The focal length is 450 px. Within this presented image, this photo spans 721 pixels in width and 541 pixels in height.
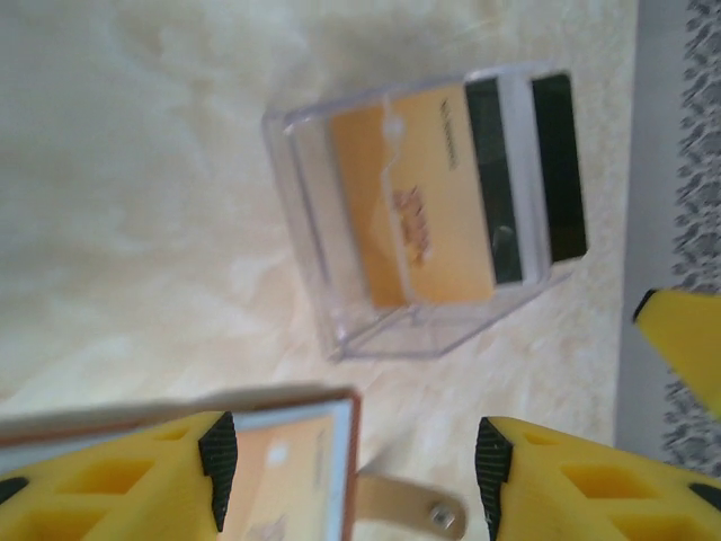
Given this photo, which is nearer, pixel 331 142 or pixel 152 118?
pixel 152 118

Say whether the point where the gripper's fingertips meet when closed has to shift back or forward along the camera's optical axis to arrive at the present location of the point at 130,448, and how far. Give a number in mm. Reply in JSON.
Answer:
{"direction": "back", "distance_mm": 21}

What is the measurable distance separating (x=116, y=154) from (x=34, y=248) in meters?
0.036

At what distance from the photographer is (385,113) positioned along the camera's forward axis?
0.172 m

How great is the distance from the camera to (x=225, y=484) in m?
0.088

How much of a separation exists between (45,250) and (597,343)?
1.577ft

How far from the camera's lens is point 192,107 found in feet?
0.487

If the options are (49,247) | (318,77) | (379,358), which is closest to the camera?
(49,247)

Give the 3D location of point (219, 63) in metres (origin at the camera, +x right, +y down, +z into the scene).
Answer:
(-0.047, -0.074, 0.155)

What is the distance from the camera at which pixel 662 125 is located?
541mm

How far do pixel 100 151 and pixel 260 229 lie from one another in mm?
59

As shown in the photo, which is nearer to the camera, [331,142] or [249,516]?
[249,516]

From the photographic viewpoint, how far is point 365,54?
0.205 meters

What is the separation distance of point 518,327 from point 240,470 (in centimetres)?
23.7

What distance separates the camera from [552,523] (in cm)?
6.1

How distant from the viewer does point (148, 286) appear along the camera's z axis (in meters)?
0.141

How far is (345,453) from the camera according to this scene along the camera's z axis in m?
0.196

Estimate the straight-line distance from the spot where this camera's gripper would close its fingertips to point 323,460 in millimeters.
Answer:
101

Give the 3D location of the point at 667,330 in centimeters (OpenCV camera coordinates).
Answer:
(9.7, 1.7, 13.5)

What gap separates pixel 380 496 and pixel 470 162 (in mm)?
158

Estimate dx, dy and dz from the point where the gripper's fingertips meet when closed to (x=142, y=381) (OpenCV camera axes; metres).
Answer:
(-0.068, 0.000, 0.047)

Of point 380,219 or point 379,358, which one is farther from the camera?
point 379,358

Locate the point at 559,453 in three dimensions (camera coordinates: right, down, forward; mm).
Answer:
(34, 29, 72)

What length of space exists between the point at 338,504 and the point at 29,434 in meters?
0.123

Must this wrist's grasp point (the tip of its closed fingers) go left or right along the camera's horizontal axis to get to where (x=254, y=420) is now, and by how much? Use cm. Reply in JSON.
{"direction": "left", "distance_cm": 3.8}

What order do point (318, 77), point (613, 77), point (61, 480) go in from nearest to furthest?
point (61, 480), point (318, 77), point (613, 77)

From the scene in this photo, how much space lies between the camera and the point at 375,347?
0.217m
